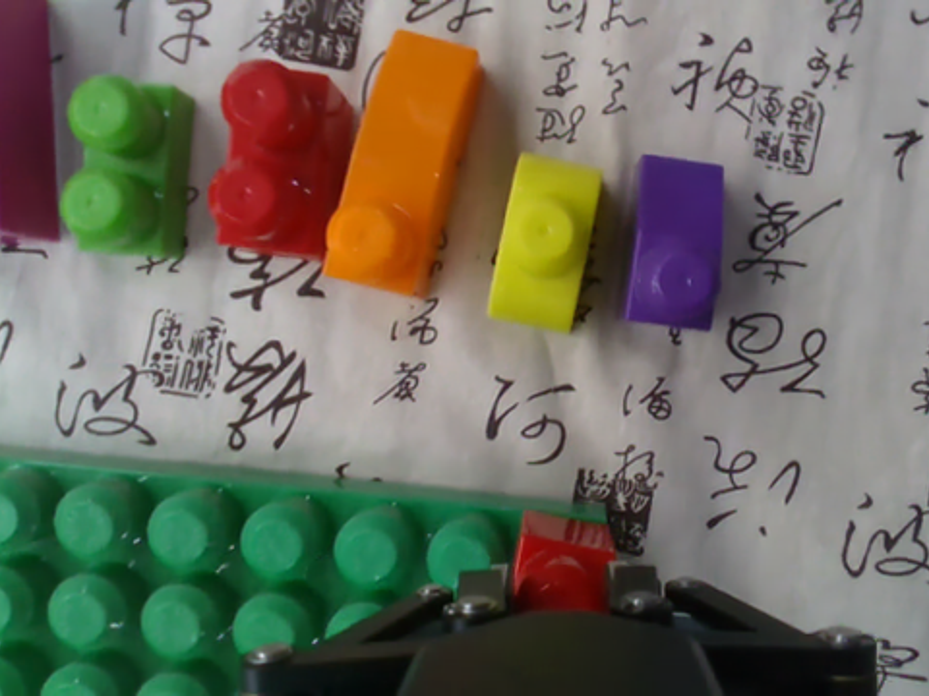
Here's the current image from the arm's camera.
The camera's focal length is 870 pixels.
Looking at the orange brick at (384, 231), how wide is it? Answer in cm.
3.6 centimetres
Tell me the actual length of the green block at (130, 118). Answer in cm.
5.9 centimetres
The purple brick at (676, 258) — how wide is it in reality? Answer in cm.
3.0 centimetres
